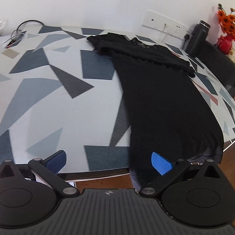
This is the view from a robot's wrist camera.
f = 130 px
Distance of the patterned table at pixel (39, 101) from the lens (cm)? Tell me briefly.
Measured from the camera, the patterned table at pixel (39, 101) is 20.3 centimetres away.
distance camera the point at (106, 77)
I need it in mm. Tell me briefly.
In camera coordinates, the point at (106, 77) has a depth of 287 millimetres.
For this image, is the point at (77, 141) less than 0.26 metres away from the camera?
yes
